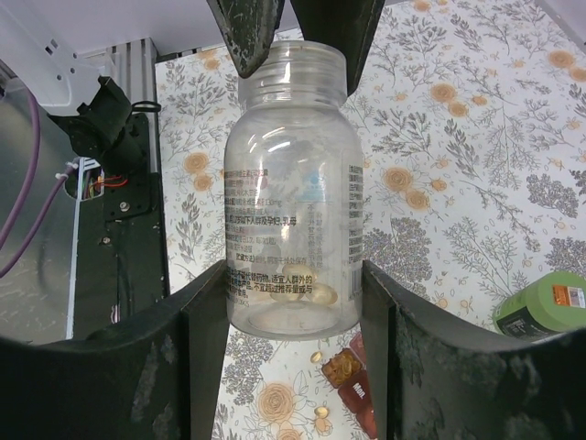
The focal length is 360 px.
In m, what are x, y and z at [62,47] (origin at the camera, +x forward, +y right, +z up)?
(0.388, -0.256, 0.193)

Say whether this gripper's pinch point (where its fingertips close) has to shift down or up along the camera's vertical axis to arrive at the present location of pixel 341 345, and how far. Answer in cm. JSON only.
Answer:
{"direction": "down", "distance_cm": 12.0}

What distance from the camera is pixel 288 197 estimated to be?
0.366 ft

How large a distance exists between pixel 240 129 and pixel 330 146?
31 mm

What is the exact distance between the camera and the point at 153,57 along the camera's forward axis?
27.46 inches

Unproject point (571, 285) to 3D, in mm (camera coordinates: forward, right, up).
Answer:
(314, 244, -55)

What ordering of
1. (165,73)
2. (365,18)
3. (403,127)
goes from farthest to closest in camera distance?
(165,73) → (403,127) → (365,18)

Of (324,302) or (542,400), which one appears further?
(324,302)

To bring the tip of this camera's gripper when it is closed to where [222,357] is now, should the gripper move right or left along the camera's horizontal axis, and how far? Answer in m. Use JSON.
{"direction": "left", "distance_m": 0.025}

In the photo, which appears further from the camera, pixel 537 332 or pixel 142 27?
pixel 142 27

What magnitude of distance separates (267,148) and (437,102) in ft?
1.739

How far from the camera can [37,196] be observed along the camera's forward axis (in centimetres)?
55.7

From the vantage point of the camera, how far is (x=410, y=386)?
7.8 cm

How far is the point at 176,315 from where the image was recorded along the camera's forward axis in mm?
88

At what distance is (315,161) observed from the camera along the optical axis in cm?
11.3

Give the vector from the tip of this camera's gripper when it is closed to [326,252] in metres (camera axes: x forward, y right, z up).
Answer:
(-0.036, 0.011, 0.010)

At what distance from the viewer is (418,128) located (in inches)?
21.26

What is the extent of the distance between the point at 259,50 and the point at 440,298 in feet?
1.287

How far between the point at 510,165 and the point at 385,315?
492 millimetres

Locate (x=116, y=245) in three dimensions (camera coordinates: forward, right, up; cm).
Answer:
(49.8, -25.1, -3.0)

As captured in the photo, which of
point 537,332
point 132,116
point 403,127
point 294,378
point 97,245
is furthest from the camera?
point 132,116

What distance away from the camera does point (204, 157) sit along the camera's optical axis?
22.01 inches

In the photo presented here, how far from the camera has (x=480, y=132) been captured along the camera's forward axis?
0.526 metres

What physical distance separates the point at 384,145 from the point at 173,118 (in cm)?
35.1

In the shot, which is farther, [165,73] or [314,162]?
[165,73]

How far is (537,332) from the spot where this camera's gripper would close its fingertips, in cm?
31.2

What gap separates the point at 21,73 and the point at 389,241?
0.459m
